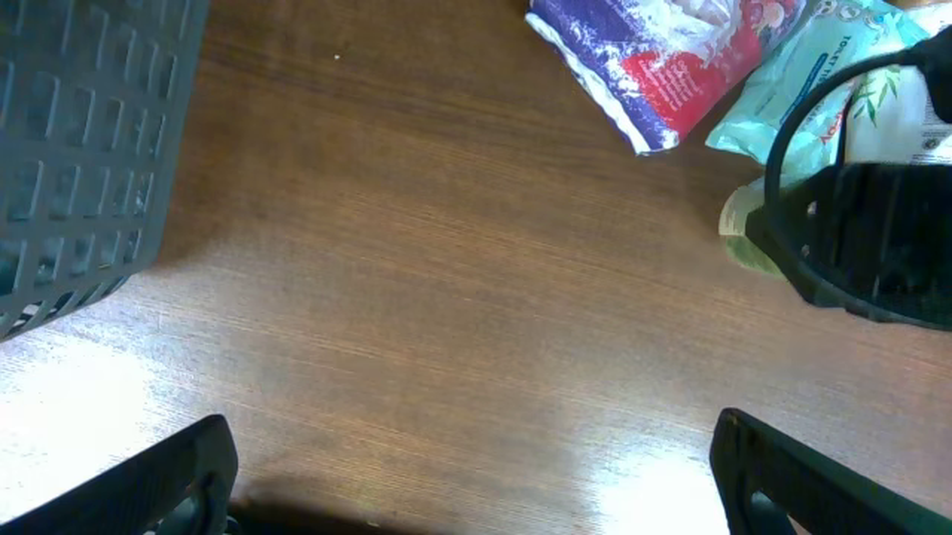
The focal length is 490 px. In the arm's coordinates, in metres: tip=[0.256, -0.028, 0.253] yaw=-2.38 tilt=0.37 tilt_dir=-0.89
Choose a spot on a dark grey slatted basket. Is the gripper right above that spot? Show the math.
Dark grey slatted basket: at (97, 54)
Spot straight below the gripper: (463, 284)
Gap right in the picture: about -0.178 m
Gap up in the picture: about 0.122 m
Picture right, in the arm's axes = (cos(yaw), sin(yaw)) = (cos(-2.38), sin(-2.38)) = (-0.724, -0.690)
Picture up, in the arm's axes = (-sin(yaw), cos(yaw)) = (0.690, -0.724)
Move = gap right * picture right + gap up * picture up = -0.178 * (-0.724, -0.690) + 0.122 * (0.690, -0.724) = (0.213, 0.034) m
Target = tip + move = (0.256, -0.028) + (0.213, 0.034) = (0.469, 0.006) m
Length of the move = sqrt(0.213^2 + 0.034^2) = 0.216 m
Lined up (within 0.02 m)? 0.216 >= 0.02, so no
